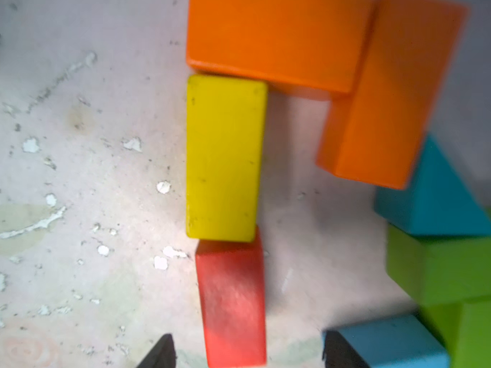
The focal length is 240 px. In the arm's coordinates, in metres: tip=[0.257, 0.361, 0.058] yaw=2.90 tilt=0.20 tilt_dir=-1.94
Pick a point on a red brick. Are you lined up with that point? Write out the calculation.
Red brick: pixel (232, 303)
Where the gripper would land: (243, 311)
Offset right in the picture ~ -0.005 m
Offset up in the picture ~ 0.004 m
Picture right, in the arm's axes = (cos(yaw), sin(yaw)) = (cos(2.90), sin(2.90)) = (-0.971, 0.239)
Picture up, in the arm's axes = (-sin(yaw), cos(yaw)) = (-0.239, -0.971)
Move = offset right * picture right + offset up * picture up = -0.005 * (-0.971, 0.239) + 0.004 * (-0.239, -0.971) = (0.004, -0.005) m
Goal = tip + move = (0.257, 0.361) + (0.004, -0.005) = (0.261, 0.356) m
Distance to move = sqrt(0.004**2 + (-0.005)**2) = 0.006 m
Lined up (within 0.02 m)? 0.006 < 0.02, so yes
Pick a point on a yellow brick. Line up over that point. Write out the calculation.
Yellow brick: pixel (225, 157)
Where the gripper would land: (243, 311)
Offset right in the picture ~ -0.007 m
Offset up in the picture ~ 0.064 m
Picture right, in the arm's axes = (cos(yaw), sin(yaw)) = (cos(2.90), sin(2.90)) = (-0.971, 0.239)
Picture up, in the arm's axes = (-sin(yaw), cos(yaw)) = (-0.239, -0.971)
Move = offset right * picture right + offset up * picture up = -0.007 * (-0.971, 0.239) + 0.064 * (-0.239, -0.971) = (-0.008, -0.064) m
Goal = tip + move = (0.257, 0.361) + (-0.008, -0.064) = (0.249, 0.297) m
Distance to move = sqrt((-0.008)**2 + (-0.064)**2) = 0.064 m
Lined up already (within 0.02 m)? 0.064 >= 0.02, so no
